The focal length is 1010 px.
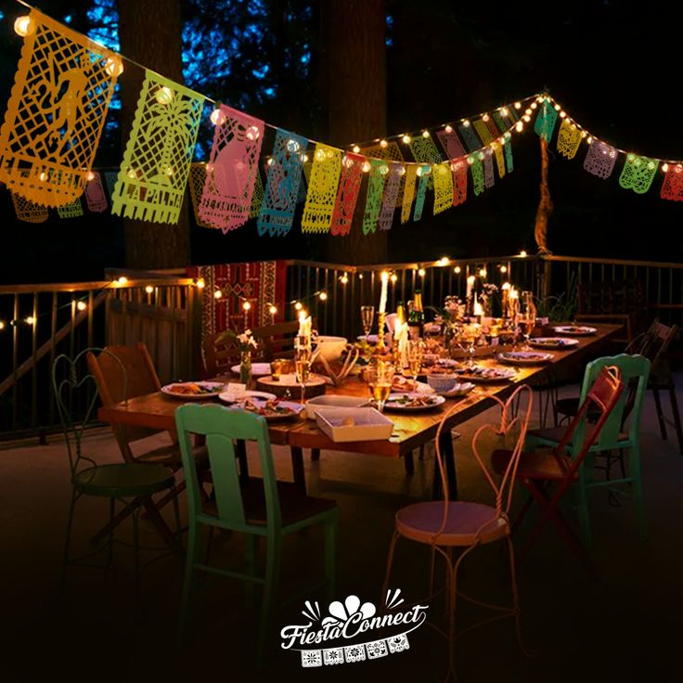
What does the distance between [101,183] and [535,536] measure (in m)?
5.55

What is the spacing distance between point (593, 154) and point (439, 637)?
24.0 feet

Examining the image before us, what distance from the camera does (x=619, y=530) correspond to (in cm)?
488

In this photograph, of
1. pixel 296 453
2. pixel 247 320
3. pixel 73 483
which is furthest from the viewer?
pixel 247 320

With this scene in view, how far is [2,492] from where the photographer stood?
5.45 metres

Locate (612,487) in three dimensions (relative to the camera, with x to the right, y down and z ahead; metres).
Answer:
(1.49, 0.80, 5.55)

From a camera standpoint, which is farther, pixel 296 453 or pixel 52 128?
pixel 296 453

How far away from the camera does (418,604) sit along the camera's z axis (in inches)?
152

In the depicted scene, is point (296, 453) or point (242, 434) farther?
point (296, 453)

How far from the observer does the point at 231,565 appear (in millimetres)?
4363

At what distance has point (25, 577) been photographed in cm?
420

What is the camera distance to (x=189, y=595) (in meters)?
3.57

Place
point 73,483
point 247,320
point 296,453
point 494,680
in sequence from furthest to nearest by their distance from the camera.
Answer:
point 247,320 > point 296,453 > point 73,483 > point 494,680

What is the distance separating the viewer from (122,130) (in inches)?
386

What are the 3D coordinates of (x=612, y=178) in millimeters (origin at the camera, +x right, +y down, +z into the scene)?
(4038, -2423, 15000)

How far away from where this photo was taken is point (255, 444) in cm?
657

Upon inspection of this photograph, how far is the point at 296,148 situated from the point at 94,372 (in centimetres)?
220

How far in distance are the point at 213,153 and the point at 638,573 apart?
9.31 ft

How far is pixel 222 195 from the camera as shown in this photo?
17.3 ft

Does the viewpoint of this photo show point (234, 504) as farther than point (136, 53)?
No

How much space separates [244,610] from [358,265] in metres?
6.84

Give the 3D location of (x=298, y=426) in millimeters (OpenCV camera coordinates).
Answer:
(-156, 308, 3654)

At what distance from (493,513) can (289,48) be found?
12.4 metres
